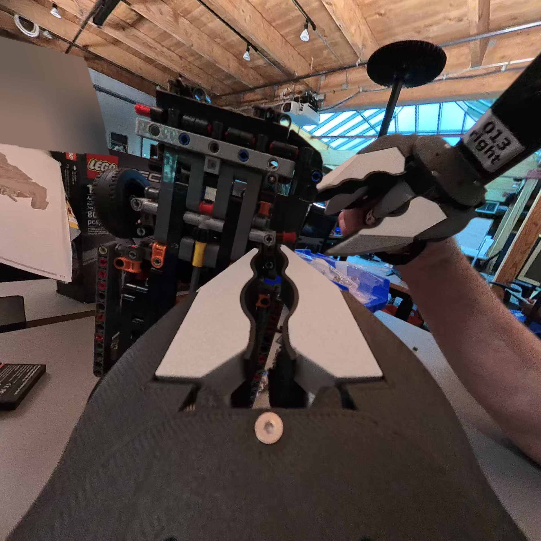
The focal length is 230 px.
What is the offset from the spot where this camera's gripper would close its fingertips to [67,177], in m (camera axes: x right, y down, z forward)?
(-0.303, -0.123, 0.187)

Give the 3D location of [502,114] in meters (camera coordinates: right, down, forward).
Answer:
(0.164, -0.110, 0.160)

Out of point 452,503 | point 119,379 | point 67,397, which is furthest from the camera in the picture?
point 67,397

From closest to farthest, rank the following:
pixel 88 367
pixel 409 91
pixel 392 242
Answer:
pixel 392 242 < pixel 88 367 < pixel 409 91

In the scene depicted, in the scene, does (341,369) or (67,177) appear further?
(67,177)

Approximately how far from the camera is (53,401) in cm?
23.2

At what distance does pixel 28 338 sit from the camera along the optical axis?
0.988 feet

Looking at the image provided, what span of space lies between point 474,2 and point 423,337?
3.550m

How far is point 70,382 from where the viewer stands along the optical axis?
255 mm

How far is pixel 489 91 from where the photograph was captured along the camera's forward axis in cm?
293.0

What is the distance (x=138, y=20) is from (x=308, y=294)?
19.887 feet

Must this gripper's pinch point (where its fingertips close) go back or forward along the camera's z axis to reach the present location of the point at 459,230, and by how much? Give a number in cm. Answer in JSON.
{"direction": "forward", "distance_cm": 2.0}

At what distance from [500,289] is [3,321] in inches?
141.66

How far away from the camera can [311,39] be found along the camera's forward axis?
11.452 ft

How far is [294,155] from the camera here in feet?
0.397

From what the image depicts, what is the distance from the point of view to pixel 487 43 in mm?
2827

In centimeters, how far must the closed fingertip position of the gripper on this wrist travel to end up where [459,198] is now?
15.5

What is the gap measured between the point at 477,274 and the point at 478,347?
0.272 feet

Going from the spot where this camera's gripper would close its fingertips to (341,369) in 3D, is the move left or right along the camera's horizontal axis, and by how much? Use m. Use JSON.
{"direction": "right", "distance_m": 0.020}

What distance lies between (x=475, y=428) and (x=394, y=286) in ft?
4.497

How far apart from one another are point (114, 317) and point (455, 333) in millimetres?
344

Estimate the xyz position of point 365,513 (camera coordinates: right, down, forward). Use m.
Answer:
(0.016, 0.041, 0.038)

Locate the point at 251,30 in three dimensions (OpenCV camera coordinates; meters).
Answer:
(-0.265, -3.390, 3.211)

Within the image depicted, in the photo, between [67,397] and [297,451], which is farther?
[67,397]

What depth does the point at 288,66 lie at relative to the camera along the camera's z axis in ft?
12.609

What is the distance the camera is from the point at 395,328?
562 mm
